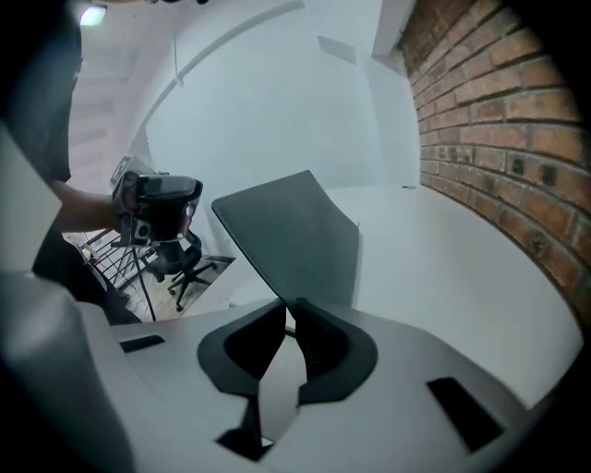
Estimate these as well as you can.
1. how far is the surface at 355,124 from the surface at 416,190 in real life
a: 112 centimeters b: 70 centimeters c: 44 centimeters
c: 44 centimeters
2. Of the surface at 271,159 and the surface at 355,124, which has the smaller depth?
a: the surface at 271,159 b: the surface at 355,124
b: the surface at 355,124
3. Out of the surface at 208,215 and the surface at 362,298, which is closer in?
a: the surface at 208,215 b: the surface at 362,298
b: the surface at 362,298
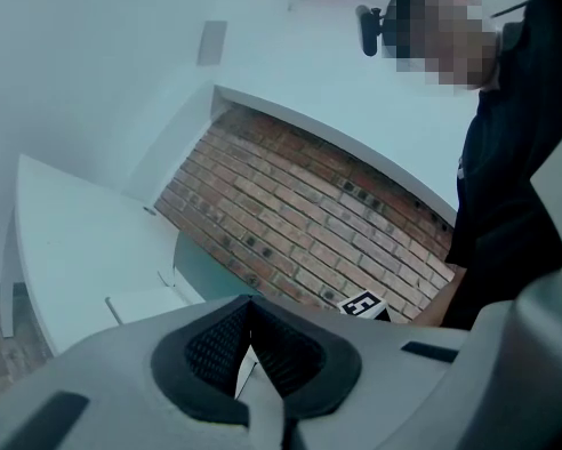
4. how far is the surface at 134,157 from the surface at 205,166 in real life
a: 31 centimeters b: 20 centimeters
a: 31 centimeters
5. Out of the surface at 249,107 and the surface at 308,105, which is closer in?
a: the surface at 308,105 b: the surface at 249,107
a: the surface at 308,105
